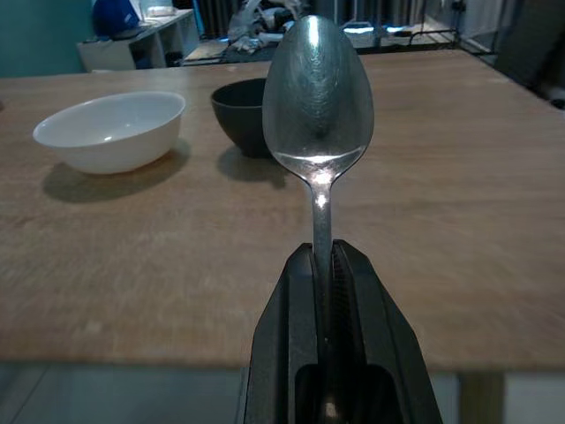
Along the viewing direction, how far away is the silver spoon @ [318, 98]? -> I'd estimate 12.3 centimeters.
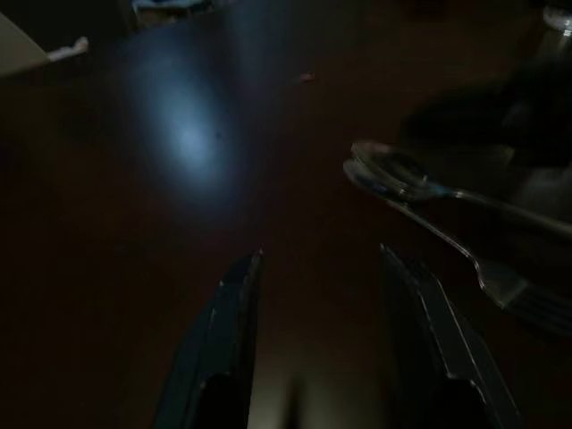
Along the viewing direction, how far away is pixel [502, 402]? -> I'd estimate 6.1 centimeters.
